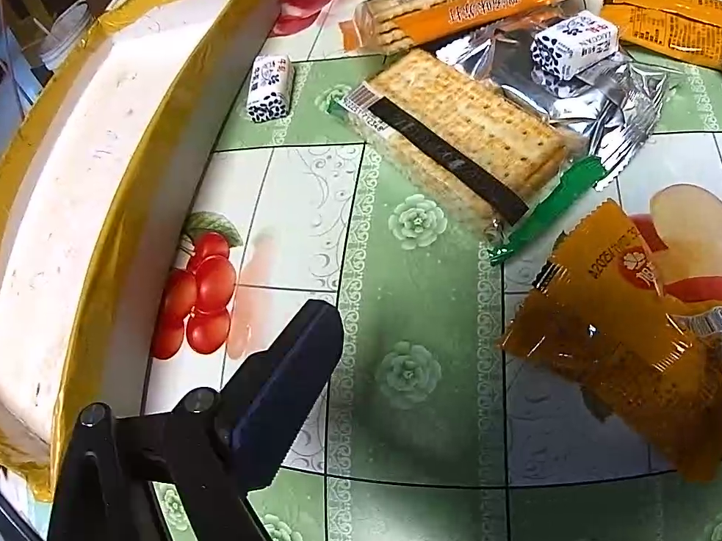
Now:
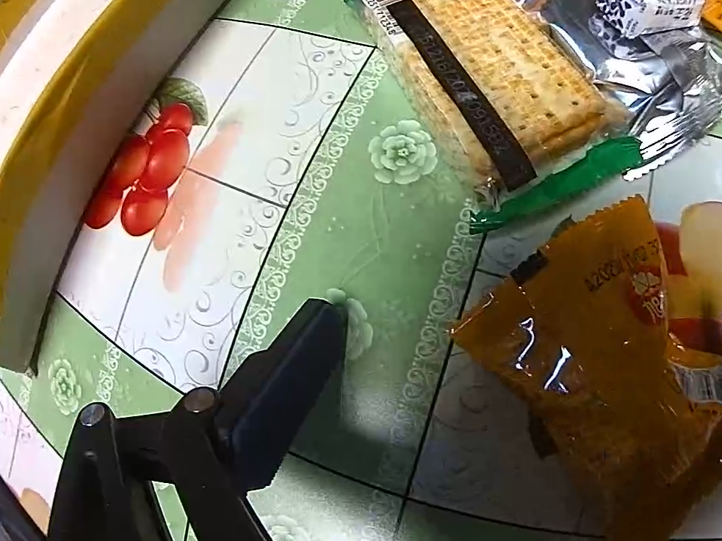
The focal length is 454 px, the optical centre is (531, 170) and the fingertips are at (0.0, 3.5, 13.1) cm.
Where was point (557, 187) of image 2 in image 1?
[546, 212]
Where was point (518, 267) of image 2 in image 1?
[536, 279]
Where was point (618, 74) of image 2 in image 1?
[567, 111]
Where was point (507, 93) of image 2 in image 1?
[486, 152]
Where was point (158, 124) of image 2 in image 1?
[195, 255]
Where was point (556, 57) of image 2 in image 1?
[515, 112]
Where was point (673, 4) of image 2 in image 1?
[593, 42]
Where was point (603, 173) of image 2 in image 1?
[578, 191]
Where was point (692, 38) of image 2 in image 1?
[617, 63]
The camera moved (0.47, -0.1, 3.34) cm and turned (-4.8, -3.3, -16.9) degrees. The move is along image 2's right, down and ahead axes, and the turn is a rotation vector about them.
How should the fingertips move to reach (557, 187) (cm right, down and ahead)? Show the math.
Match in image 1: (546, 212)
Lens distortion: small
Without the rotation = (546, 212) rotated by (4.8, 3.3, 16.9) degrees = (564, 181)
Parallax in x = 564 - 557 = 7 px, too small to triangulate
Depth by eye ≈ 12.6 cm
Right of the camera = (x - centre x) * depth / focal length = (557 - 531) * 12.6 / 454 = 0.7 cm
Down from the camera = (y - centre y) * depth / focal length = (187 - 170) * 12.6 / 454 = 0.5 cm
From the fingertips = (right, down, depth) - fingertips = (0.7, 0.5, 12.6) - (0.0, 3.5, 13.1) = (0.7, -3.0, -0.5) cm
Between the fingers? no
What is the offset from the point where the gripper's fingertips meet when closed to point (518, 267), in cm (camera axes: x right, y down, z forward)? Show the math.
Match in image 1: (536, 279)
Lens distortion: small
Without the rotation = (536, 279) rotated by (4.8, 3.3, 16.9) degrees = (536, 241)
Parallax in y = 241 - 267 = -26 px
Pixels from centre = 241 - 170 = 71 px
Depth = (focal length * move down - pixels from centre * move ahead) / parallax = (454 * (-0.1) - 71 * 3.34) / (-26) = (-45.4 - 237.14) / (-26) = -282.54 / (-26) = 10.9 cm
Right of the camera = (x - centre x) * depth / focal length = (518 - 531) * 10.9 / 454 = -0.3 cm
Down from the camera = (y - centre y) * depth / focal length = (267 - 170) * 10.9 / 454 = 2.3 cm
From the fingertips = (right, down, depth) - fingertips = (-0.3, 2.3, 10.9) - (0.0, 3.5, 13.1) = (-0.3, -1.2, -2.2) cm
Between the fingers? maybe
